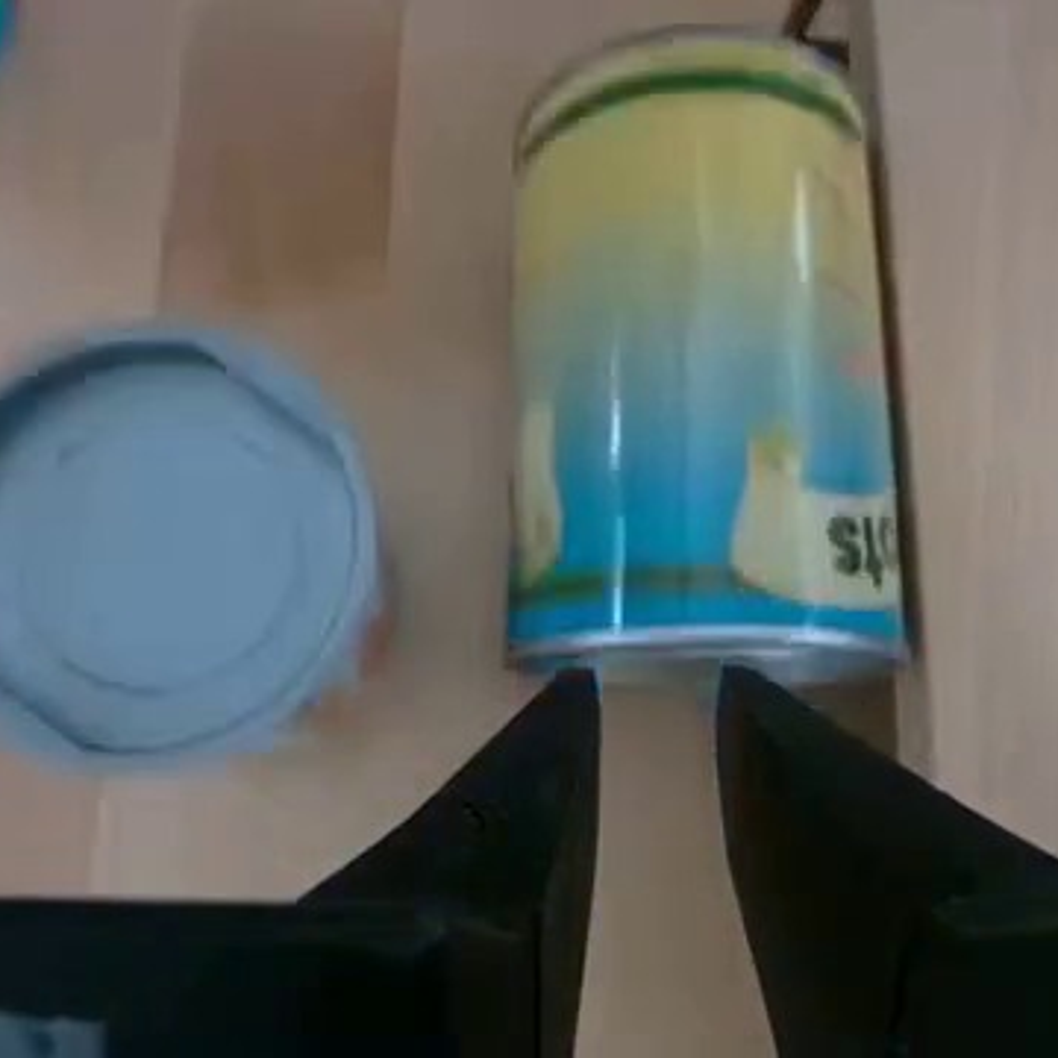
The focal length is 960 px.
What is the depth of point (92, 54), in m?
0.218
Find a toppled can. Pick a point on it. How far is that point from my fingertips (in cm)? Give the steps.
Where the fingertips would meet: at (652, 705), depth ≈ 11.0 cm
Toppled can: at (709, 351), depth ≈ 14.2 cm
Forward = object depth − fingertip depth = 14.2 − 11.0 = 3.2 cm
Right of the fingertips ≈ 1.2 cm
Down from the fingertips ≈ -4.7 cm
Distance = √(forward² + right² + down²) = √(3.2² + 1.2² + (-4.7)²) = 5.8 cm
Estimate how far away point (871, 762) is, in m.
0.080
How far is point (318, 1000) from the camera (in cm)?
3.6
